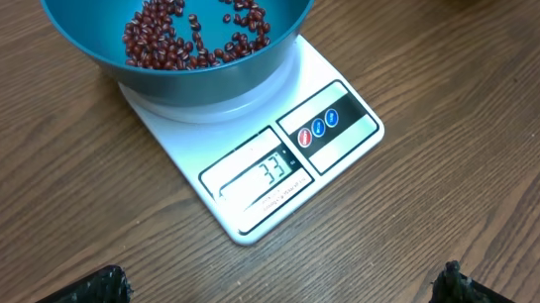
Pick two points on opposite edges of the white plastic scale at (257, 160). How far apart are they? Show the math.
Real span ≈ 14.9 cm
Edge pixels: (180, 169), (325, 60)
Apparent span = √((325 − 180)² + (169 − 60)²) = 181 px
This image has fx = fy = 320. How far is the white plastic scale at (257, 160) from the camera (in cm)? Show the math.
Distance = focal length × real span ÷ apparent span = 320 × 14.9 ÷ 181 = 26.3 cm
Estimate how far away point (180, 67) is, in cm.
23.6
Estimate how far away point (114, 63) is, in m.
0.16
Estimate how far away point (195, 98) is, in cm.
20.3
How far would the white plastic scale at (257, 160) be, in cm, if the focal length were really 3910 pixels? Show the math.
Distance = focal length × real span ÷ apparent span = 3910 × 14.9 ÷ 181 = 321.9 cm
